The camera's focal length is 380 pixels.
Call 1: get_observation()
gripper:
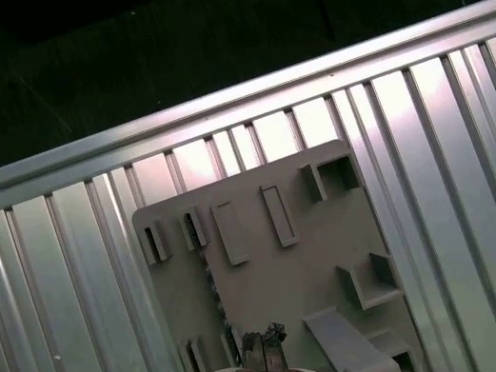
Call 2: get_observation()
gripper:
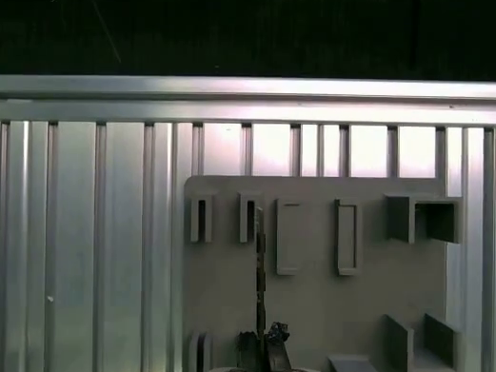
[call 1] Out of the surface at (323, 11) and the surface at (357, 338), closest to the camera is the surface at (357, 338).
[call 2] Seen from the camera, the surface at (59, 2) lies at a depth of 1051 mm.
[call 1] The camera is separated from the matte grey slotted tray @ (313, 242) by 344 mm.
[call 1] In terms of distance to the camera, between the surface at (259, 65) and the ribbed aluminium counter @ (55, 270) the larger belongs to the surface at (259, 65).
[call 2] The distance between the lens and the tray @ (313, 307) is 297 mm.
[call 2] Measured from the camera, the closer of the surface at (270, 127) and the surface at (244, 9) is the surface at (270, 127).
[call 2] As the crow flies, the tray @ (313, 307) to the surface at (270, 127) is 147 mm.
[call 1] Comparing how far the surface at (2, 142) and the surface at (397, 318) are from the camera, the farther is the surface at (2, 142).
